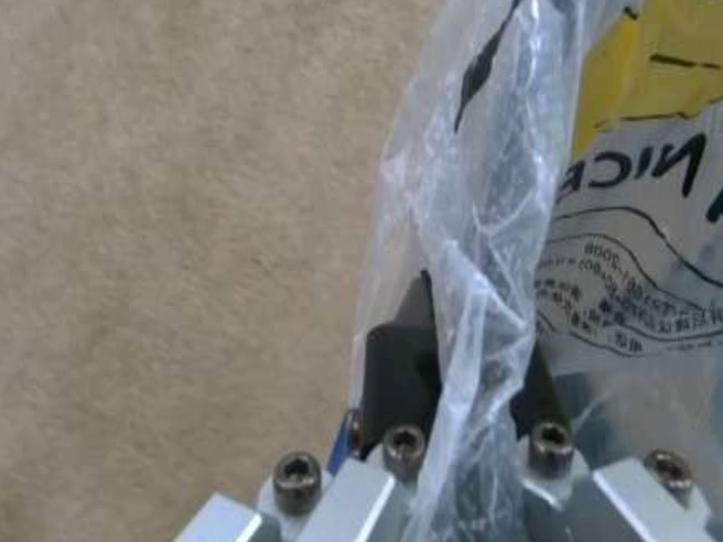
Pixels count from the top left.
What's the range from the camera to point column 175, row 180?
Looks like 523 mm.

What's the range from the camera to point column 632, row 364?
Looks like 260 mm.

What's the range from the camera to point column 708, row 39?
Looks like 167 mm.

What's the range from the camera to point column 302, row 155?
Looks like 550 mm.

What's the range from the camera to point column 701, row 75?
Looks like 175 mm.

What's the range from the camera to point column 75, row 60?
Looks like 558 mm.

